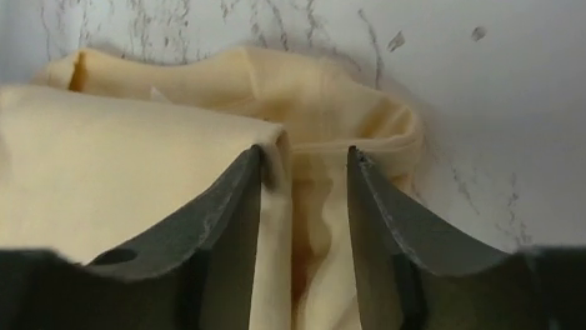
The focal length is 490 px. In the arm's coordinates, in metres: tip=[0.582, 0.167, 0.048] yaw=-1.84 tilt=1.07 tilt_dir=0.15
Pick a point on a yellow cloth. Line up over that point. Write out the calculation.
Yellow cloth: pixel (66, 154)
Where the gripper would land: (320, 160)
Error right in the picture ≈ -0.136 m
Error up in the picture ≈ -0.002 m
Picture right, in the arm's axes = (cos(yaw), sin(yaw)) = (cos(-1.84), sin(-1.84)) = (-0.266, -0.964)
Picture up, in the arm's axes = (-sin(yaw), cos(yaw)) = (0.964, -0.266)
Move = error right * picture right + error up * picture up = -0.136 * (-0.266, -0.964) + (-0.002) * (0.964, -0.266) = (0.034, 0.132) m
Goal = tip + move = (0.582, 0.167) + (0.034, 0.132) = (0.616, 0.299) m
Distance to move = sqrt(0.034^2 + 0.132^2) = 0.136 m
Lined up already (within 0.02 m)? 0.136 >= 0.02, so no
